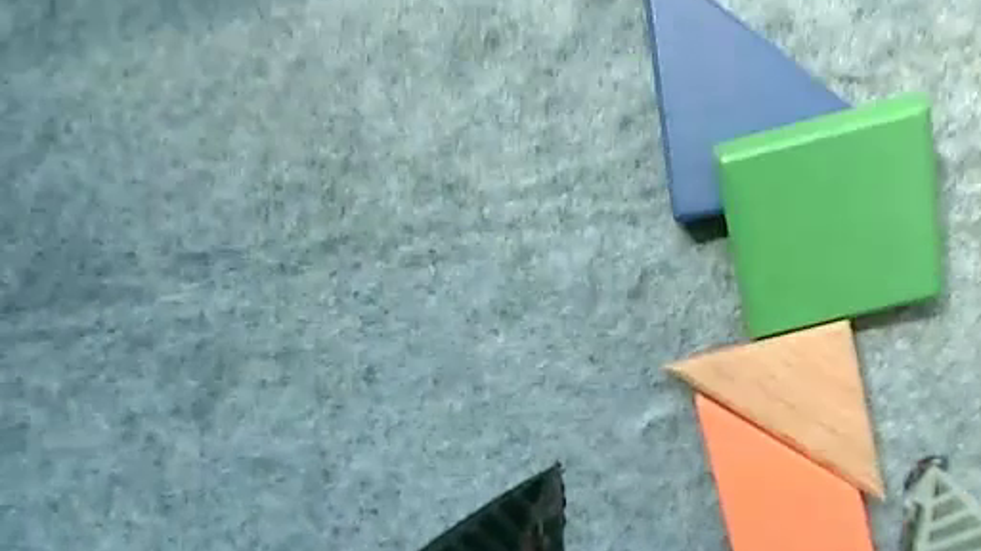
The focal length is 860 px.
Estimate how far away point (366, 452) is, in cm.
17.5
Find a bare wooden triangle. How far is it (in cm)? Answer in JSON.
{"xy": [796, 381], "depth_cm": 15.7}
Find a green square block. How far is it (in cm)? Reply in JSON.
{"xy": [830, 205], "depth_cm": 14.7}
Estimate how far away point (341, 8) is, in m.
0.169
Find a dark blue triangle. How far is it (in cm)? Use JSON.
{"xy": [729, 85], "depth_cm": 15.4}
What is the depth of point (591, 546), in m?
0.172
